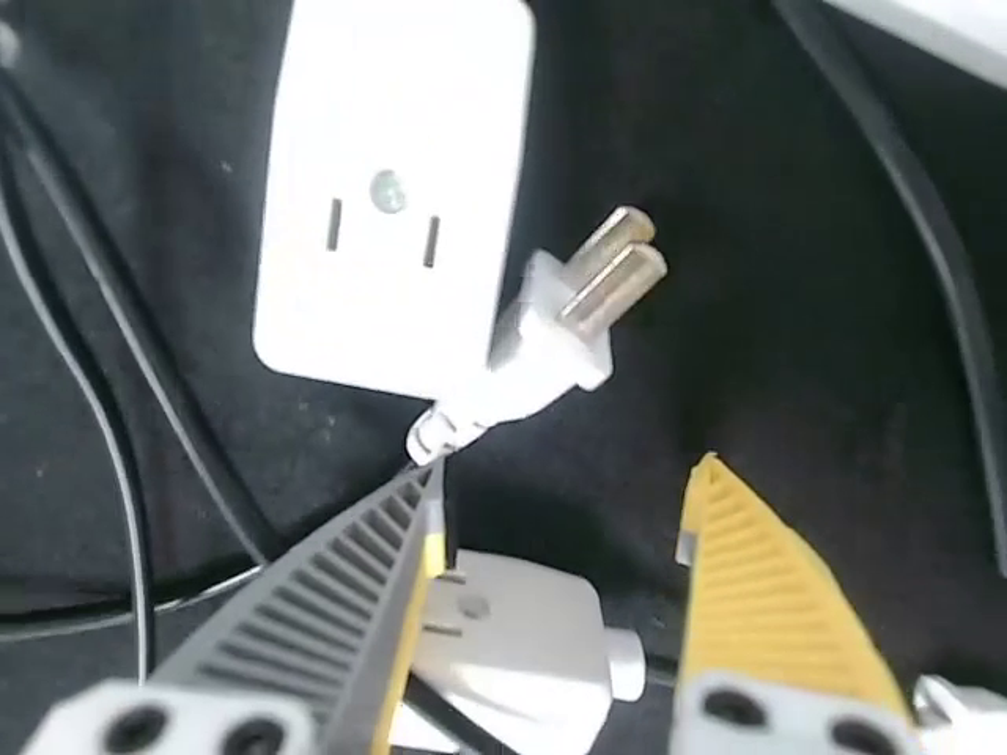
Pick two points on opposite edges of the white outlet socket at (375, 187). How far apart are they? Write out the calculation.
Real size ≈ 2.9 cm
Edges: (269, 175), (512, 203)
Apparent size = √((512 − 269)² + (203 − 175)²) = 245 px
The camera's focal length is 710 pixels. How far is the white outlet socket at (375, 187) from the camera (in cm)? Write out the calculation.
Distance = focal length × real size ÷ apparent size = 710 × 2.9 ÷ 245 = 8.4 cm
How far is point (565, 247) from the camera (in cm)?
10.9
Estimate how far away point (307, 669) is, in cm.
8.0
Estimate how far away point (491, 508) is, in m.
0.129
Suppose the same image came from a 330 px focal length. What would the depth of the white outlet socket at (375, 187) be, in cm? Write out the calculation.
Distance = focal length × real size ÷ apparent size = 330 × 2.9 ÷ 245 = 3.9 cm
